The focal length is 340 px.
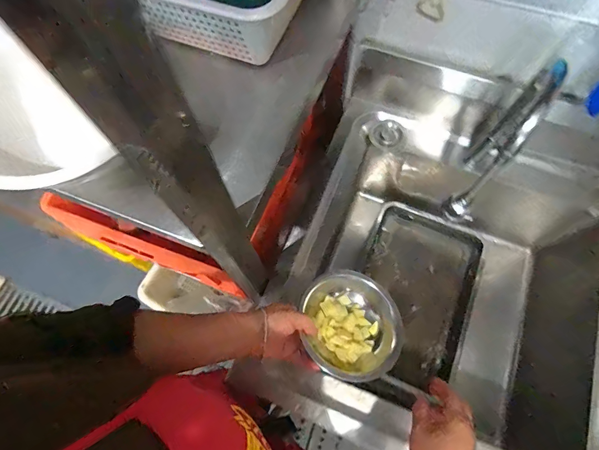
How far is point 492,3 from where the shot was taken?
0.58 m

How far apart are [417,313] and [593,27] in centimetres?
65.0

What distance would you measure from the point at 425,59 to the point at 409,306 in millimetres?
563

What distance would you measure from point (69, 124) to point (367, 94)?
595 millimetres

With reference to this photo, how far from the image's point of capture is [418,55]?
2.310 ft

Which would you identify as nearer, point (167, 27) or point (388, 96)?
point (167, 27)

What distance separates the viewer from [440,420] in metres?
0.41

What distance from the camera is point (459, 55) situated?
2.222 feet

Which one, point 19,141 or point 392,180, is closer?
point 19,141

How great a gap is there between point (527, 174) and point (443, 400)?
0.58m

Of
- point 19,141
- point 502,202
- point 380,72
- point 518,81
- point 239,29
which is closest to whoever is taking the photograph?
point 239,29

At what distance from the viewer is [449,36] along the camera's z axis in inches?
25.64

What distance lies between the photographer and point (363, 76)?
75.6 centimetres

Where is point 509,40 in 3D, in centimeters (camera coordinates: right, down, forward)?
(38.1, -33.5, 62.0)

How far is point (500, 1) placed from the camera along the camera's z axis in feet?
1.87

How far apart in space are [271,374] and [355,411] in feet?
0.53

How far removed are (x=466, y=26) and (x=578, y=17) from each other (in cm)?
16.4

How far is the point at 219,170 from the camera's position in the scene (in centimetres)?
72.2

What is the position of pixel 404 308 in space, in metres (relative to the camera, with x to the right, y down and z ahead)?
(0.261, 0.206, 0.849)

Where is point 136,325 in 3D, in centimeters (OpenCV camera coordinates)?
(-19.8, 12.2, 41.3)

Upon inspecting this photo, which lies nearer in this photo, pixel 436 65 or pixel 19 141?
pixel 19 141

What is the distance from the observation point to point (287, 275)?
66.4 centimetres

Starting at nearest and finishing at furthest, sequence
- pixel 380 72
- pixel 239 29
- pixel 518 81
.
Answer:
pixel 239 29, pixel 518 81, pixel 380 72
